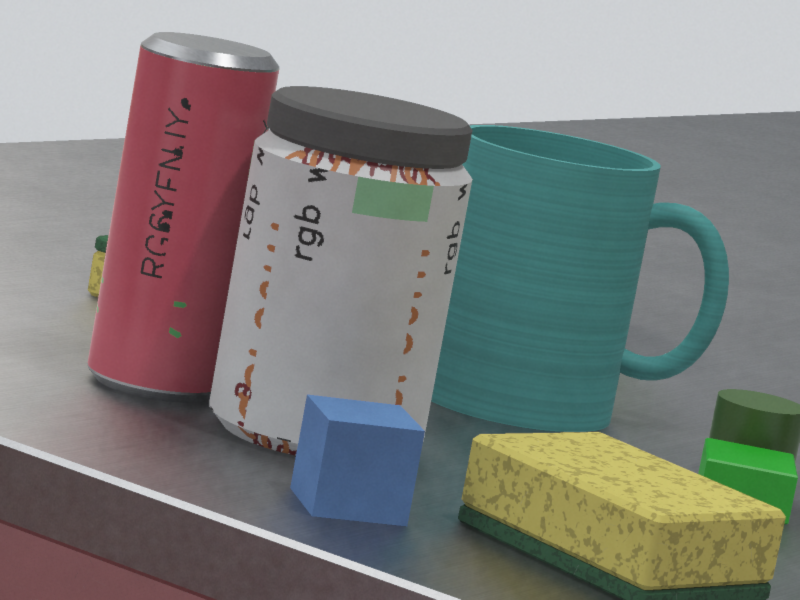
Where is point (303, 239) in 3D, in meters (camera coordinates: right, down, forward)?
(-0.035, -0.022, 1.202)

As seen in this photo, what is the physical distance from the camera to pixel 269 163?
3.975 feet

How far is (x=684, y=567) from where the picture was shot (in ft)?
3.63

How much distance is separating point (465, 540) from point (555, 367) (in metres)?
0.20

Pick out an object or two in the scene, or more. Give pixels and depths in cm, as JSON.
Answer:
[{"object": "jar", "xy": [341, 260], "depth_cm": 120.0}, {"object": "mug", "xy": [560, 280], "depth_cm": 132.3}]

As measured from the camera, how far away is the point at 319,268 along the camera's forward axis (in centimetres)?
120.2

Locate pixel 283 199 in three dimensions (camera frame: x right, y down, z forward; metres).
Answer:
(-0.042, -0.036, 1.206)

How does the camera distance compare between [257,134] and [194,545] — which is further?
[257,134]

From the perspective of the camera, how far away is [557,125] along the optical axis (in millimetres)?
2249

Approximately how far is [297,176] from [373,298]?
5.2 cm

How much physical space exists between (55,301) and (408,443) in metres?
0.31

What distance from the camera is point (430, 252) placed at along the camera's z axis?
1212 mm

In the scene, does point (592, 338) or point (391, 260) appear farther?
point (592, 338)

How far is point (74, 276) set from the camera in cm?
146.6

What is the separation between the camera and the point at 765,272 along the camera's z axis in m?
1.81

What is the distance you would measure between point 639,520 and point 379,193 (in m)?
0.17

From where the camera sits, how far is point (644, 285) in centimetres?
170.3

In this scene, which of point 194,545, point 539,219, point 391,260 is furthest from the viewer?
point 539,219
